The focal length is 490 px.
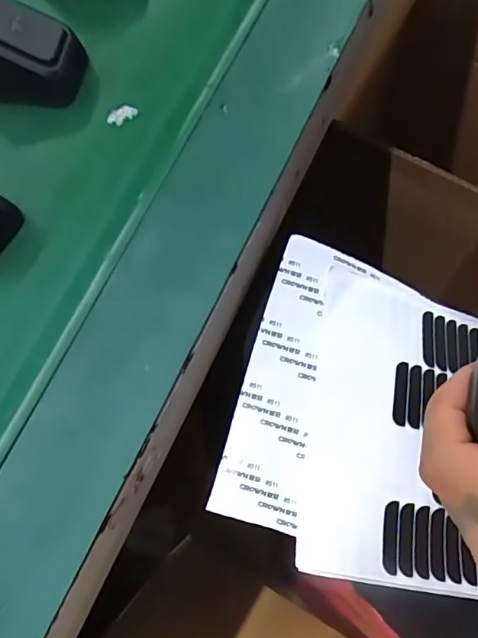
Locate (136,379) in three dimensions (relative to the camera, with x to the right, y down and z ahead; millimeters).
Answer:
(-46, 29, 229)

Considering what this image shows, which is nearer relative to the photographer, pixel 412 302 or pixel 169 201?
pixel 169 201

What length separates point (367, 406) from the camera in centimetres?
26.7

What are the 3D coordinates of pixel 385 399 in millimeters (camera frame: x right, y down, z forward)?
(83, 46, 267)

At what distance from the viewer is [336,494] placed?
0.821 ft

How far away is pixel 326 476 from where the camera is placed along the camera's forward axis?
0.843ft

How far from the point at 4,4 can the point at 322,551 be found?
1.054 ft

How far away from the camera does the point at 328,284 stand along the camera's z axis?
28.8 cm

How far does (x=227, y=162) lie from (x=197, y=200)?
27 millimetres

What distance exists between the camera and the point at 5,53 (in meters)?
0.284

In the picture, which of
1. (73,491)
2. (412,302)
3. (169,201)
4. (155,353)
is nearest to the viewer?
(73,491)

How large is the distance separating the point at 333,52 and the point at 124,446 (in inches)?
9.39

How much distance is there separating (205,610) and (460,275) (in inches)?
17.72

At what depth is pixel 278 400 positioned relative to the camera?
0.273 metres

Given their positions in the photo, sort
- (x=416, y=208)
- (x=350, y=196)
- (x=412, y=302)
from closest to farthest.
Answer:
(x=412, y=302) → (x=416, y=208) → (x=350, y=196)

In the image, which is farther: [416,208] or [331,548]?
[416,208]

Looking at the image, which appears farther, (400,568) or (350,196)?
(350,196)

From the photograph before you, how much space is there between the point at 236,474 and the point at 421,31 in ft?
2.339

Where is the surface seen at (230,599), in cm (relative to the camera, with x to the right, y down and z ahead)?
(-1.0, 31.4, 51.2)

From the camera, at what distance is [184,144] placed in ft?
0.921

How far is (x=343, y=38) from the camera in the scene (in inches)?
11.84

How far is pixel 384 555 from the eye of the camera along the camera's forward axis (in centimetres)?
23.1

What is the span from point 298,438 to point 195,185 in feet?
0.475
